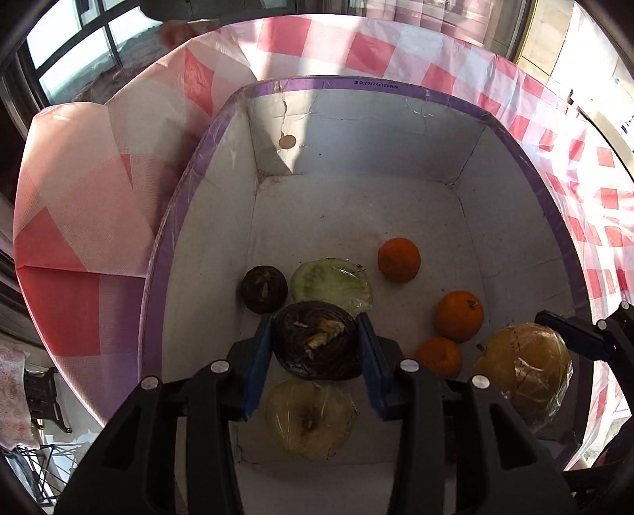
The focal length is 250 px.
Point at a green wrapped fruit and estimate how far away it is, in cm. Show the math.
Position in the image: (333, 283)
Edge pixels: (293, 273), (372, 293)
Size in pixels = √((372 - 293)² + (293 - 273)²) = 81 px
Real size ≈ 6.2 cm
Distance from the camera = focal length · real size / size in pixels = 250 · 6.2 / 81 = 19.1 cm
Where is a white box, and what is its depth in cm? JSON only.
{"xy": [356, 206], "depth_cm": 25.0}
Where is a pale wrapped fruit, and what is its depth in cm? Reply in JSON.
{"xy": [309, 419], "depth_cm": 14.2}
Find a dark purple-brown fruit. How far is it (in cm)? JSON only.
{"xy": [317, 341], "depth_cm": 10.0}
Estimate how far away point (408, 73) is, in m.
0.25
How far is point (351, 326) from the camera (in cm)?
10.8
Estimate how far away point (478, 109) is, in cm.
16.5
